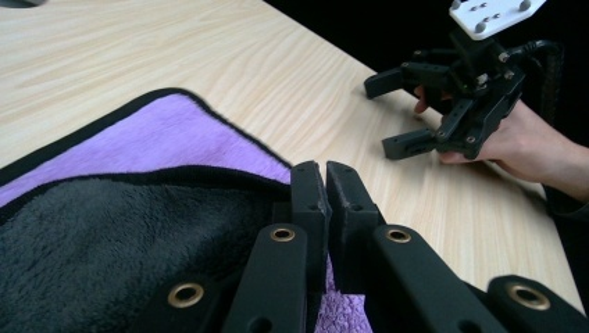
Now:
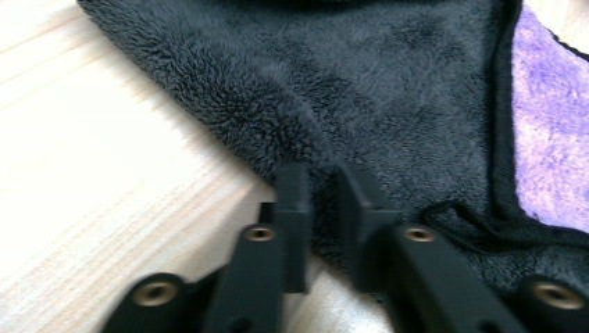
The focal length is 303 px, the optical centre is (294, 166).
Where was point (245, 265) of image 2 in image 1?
on the gripper
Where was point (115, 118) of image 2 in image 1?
out of view
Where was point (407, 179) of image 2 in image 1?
out of view
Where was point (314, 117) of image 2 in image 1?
out of view
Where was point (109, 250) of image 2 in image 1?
out of view
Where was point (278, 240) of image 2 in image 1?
on the gripper
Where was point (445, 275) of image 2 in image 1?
on the gripper
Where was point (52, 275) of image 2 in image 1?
out of view
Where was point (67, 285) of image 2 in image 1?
out of view
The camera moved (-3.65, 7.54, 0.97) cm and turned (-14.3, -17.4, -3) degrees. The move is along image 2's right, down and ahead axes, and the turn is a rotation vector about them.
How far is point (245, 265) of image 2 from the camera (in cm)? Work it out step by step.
Same point in image 1: it moves with the camera, so can't triangulate
Estimated depth ≈ 6.0 cm
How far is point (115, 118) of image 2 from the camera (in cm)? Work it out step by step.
Same point in image 1: out of view, so can't triangulate
Estimated depth ≈ 11.8 cm
